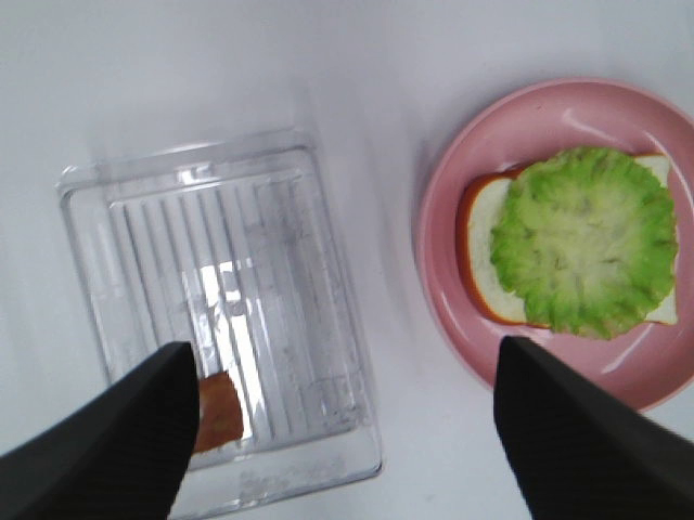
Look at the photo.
the spot at (54, 100) distance to camera: 31.7 cm
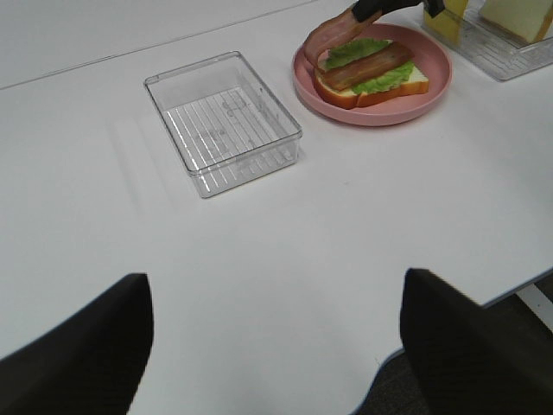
the spot at (352, 330) distance to camera: 36.6 cm
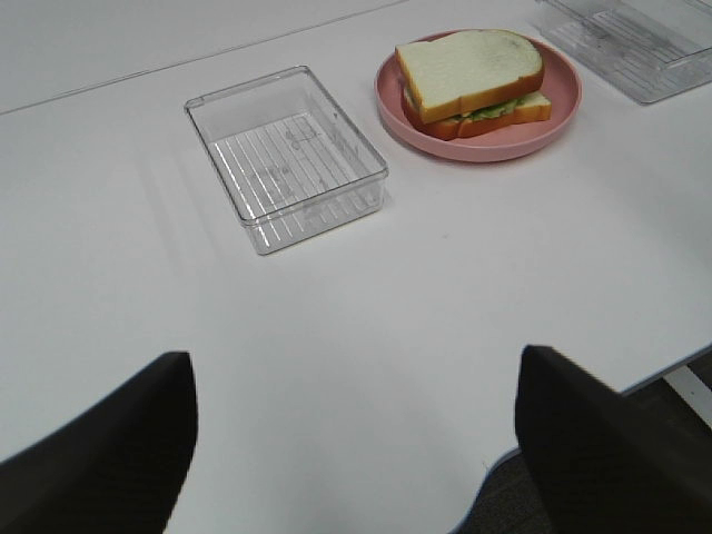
the spot at (708, 166) distance to camera: 51.6 cm
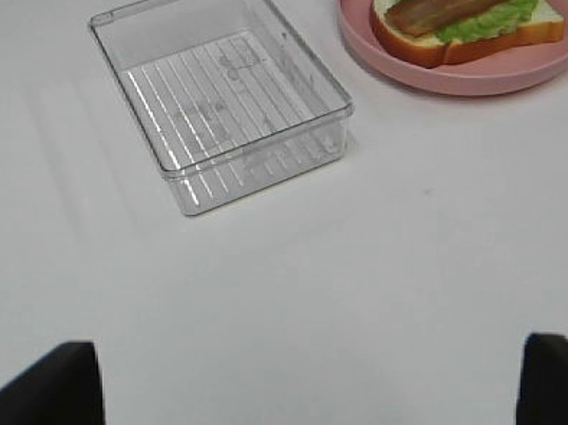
the spot at (261, 121) distance to camera: 52.9 cm
